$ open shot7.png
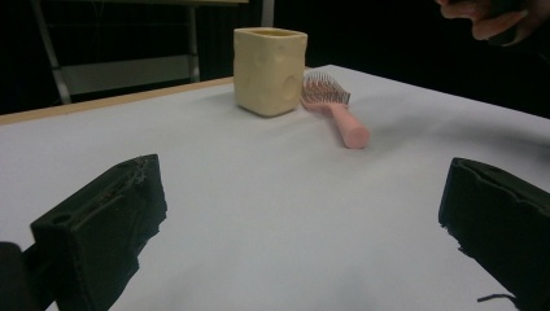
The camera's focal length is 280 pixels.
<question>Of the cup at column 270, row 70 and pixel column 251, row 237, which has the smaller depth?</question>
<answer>Pixel column 251, row 237.</answer>
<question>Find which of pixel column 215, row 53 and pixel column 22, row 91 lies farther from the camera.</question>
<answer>Pixel column 215, row 53.</answer>
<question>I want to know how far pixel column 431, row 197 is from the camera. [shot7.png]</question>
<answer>Around 0.265 m.</answer>
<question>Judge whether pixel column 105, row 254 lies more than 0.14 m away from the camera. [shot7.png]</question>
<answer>Nope.</answer>
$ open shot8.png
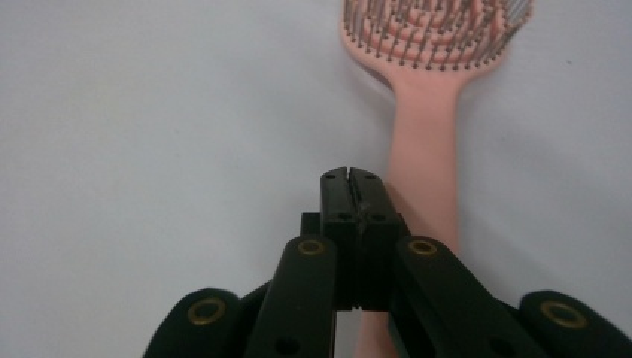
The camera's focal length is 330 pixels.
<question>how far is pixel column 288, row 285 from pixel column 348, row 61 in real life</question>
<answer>Around 0.110 m.</answer>
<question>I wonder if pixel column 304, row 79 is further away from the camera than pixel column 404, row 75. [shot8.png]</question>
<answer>Yep.</answer>
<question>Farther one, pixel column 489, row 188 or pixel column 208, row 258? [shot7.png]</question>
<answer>Pixel column 208, row 258.</answer>
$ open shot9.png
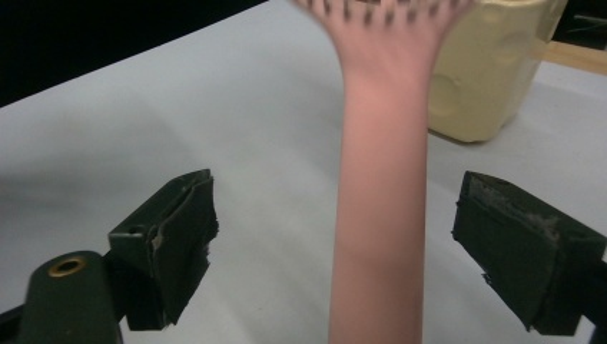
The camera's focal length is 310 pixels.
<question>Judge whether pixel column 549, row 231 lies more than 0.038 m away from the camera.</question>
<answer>Yep.</answer>
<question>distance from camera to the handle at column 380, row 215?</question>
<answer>Around 0.106 m.</answer>
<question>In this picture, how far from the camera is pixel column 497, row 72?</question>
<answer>Around 0.199 m.</answer>
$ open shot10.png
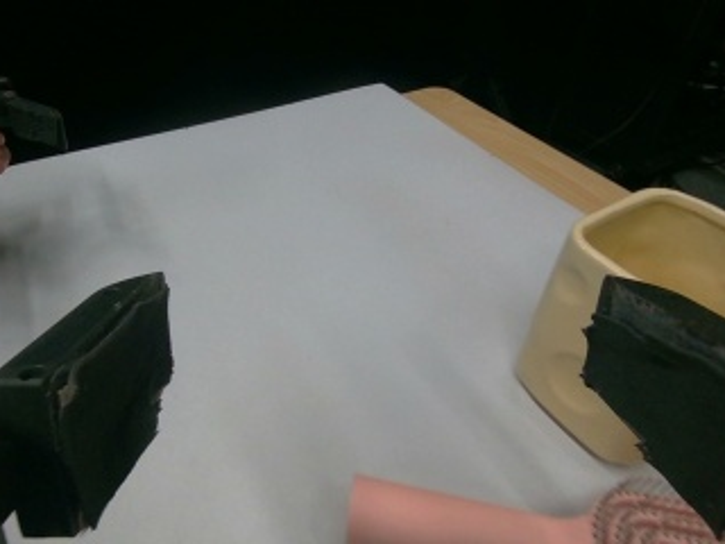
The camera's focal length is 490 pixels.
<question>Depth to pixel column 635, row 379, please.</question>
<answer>Around 0.081 m.</answer>
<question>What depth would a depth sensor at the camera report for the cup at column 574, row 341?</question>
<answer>Around 0.238 m.</answer>
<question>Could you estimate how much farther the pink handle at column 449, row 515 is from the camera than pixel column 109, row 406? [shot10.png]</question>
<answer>Around 0.144 m.</answer>
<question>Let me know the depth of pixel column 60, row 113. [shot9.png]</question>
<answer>Around 0.377 m.</answer>
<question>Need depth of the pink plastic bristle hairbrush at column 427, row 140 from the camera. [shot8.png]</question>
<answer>Around 0.093 m.</answer>
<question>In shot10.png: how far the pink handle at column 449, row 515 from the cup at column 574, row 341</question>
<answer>Around 0.098 m.</answer>
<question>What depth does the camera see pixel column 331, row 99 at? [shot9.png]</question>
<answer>Around 0.322 m.</answer>
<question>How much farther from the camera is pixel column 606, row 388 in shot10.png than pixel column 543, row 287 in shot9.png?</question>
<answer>0.022 m.</answer>
